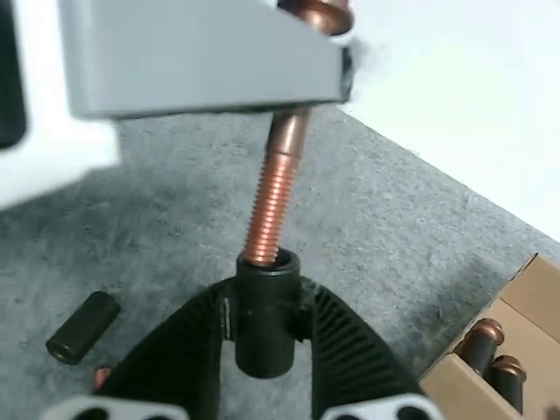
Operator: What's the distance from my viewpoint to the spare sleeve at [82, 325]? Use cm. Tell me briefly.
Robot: The range from the camera to the spare sleeve at [82, 325] is 19.1 cm.
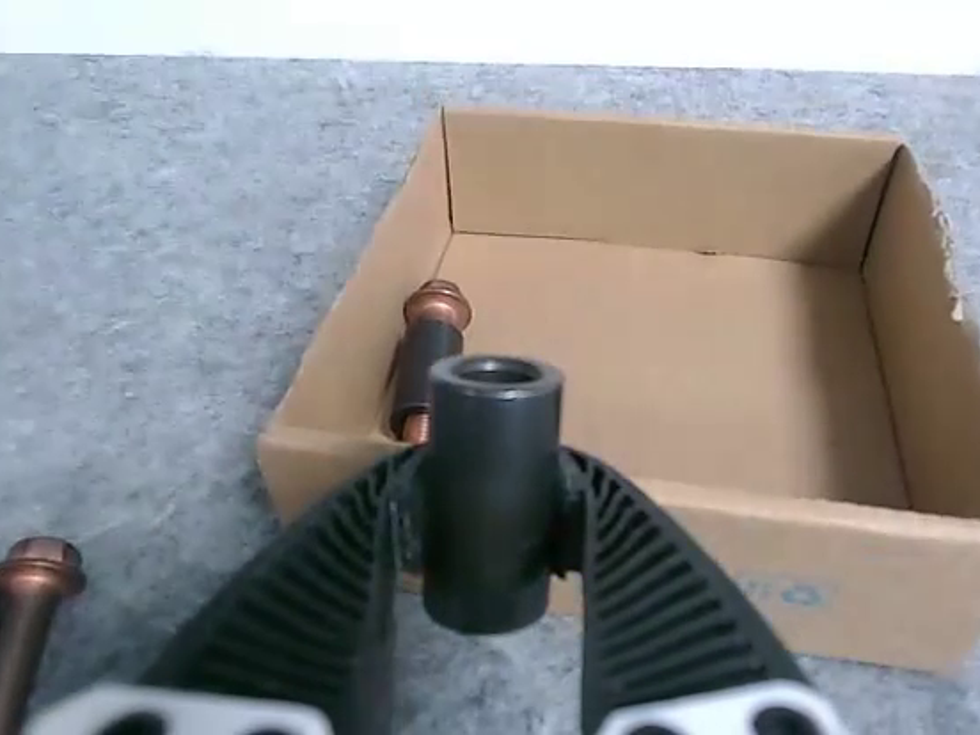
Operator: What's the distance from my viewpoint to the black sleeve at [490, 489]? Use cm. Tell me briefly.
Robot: The range from the camera to the black sleeve at [490, 489] is 11.2 cm.
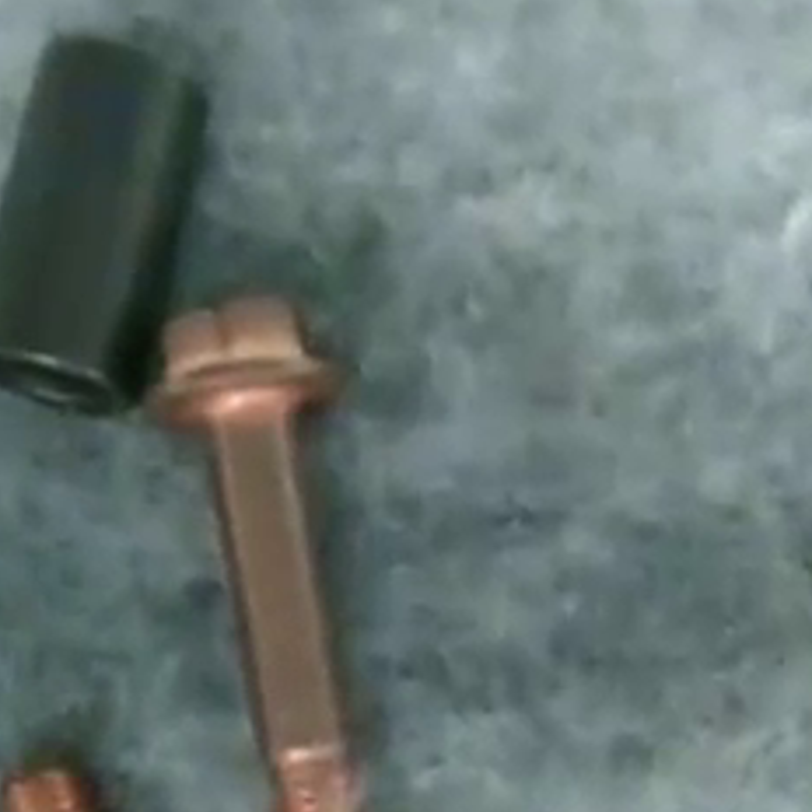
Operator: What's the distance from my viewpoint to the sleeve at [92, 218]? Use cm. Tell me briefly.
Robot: The range from the camera to the sleeve at [92, 218] is 15.6 cm.
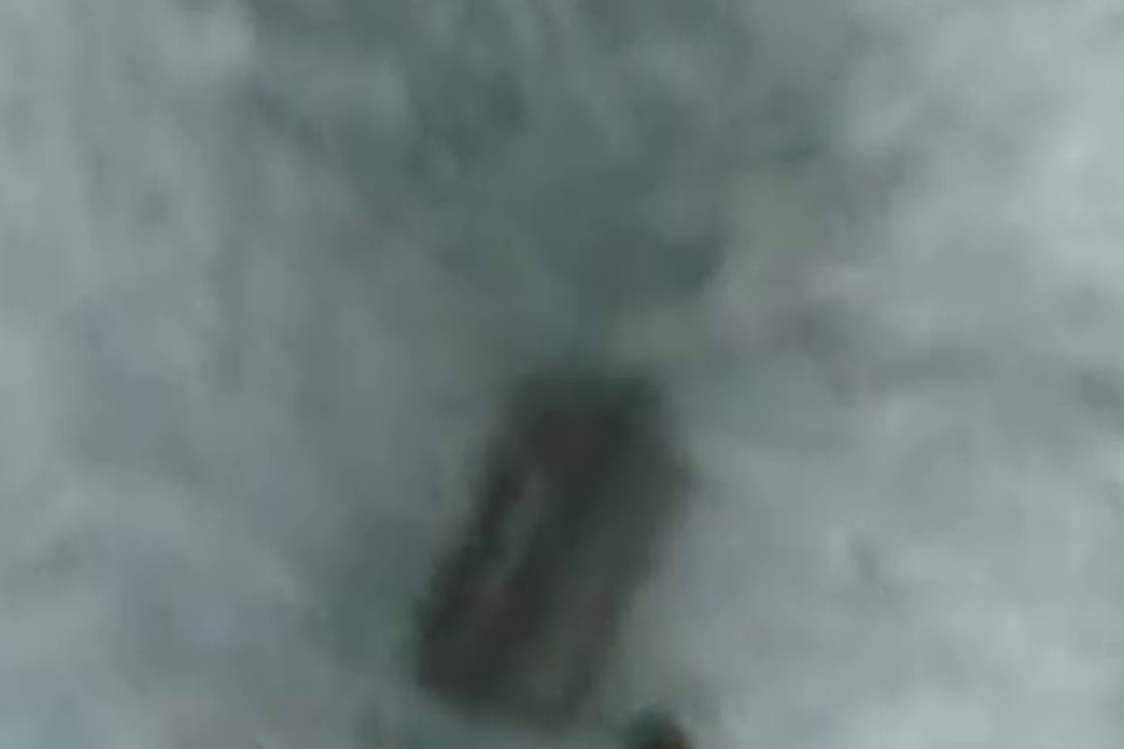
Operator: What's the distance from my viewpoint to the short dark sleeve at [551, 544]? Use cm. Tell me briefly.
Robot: The range from the camera to the short dark sleeve at [551, 544] is 16.5 cm.
